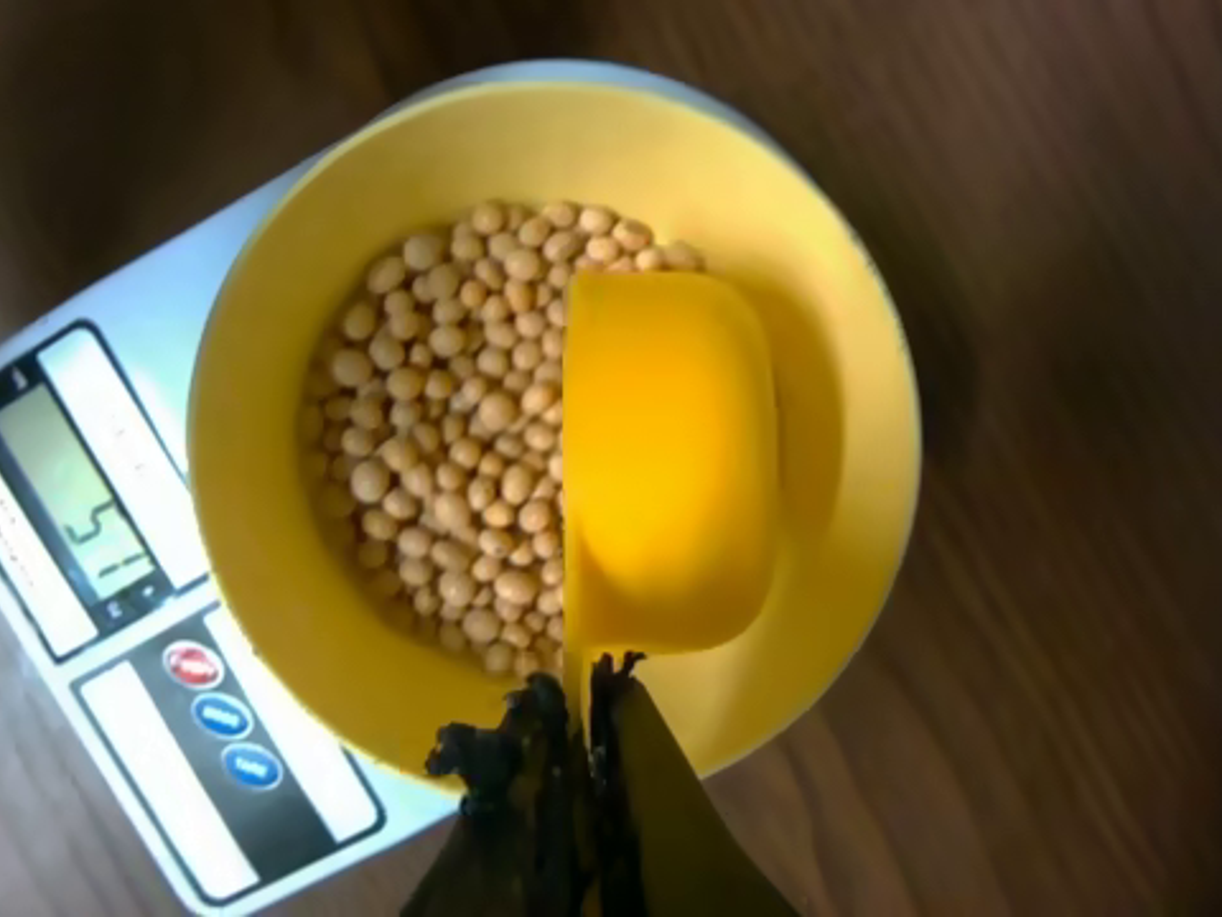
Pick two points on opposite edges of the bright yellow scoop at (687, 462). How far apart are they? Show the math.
Physical size ≈ 3.4 cm
Endpoints: (563, 462), (777, 462)
Apparent size = 777 - 563 = 214 px
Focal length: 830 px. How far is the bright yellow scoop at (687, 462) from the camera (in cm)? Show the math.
Depth = focal length · physical size / apparent size = 830 · 3.4 / 214 = 13.2 cm
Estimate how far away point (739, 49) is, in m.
0.211
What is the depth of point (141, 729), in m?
0.206
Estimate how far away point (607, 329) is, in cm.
12.7
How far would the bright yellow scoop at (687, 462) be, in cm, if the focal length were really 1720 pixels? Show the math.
Depth = focal length · physical size / apparent size = 1720 · 3.4 / 214 = 27.3 cm
